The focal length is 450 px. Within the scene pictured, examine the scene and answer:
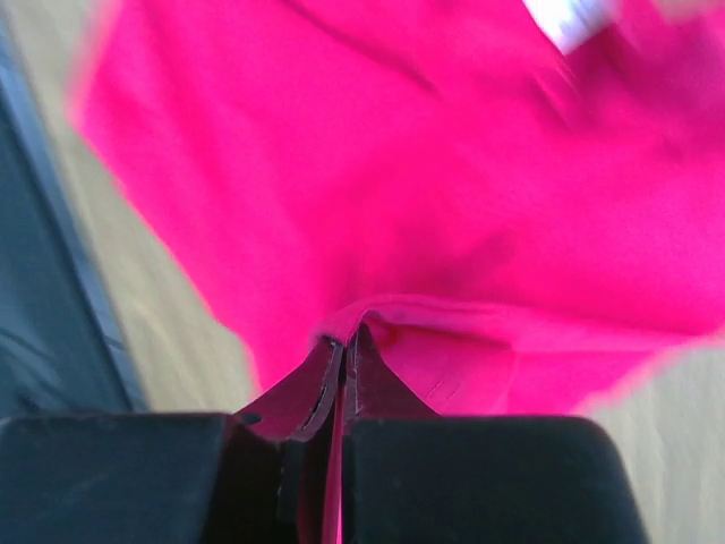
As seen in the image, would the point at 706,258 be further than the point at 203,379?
No

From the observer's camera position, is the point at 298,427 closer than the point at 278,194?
Yes

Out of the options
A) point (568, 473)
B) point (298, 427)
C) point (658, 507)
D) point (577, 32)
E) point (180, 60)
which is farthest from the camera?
point (658, 507)

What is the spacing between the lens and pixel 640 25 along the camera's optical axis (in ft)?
0.592

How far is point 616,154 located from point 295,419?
0.642 feet

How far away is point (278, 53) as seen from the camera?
0.672ft

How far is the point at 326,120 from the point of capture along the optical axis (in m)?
0.211

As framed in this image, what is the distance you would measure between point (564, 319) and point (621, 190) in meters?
0.066

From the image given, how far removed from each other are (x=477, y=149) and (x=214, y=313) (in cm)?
17.1

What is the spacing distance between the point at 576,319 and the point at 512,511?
0.218 meters

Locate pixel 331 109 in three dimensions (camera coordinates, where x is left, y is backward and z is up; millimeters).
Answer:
(16, -209, 78)

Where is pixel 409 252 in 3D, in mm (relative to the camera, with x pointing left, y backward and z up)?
(-23, -231, 12)

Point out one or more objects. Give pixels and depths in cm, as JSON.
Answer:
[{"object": "t-shirt", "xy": [476, 227], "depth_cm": 22.2}]

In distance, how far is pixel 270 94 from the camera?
0.211 meters

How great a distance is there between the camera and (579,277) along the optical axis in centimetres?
21.9

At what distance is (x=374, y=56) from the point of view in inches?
7.83

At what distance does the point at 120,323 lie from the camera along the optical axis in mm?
277

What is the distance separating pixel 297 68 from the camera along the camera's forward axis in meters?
0.206
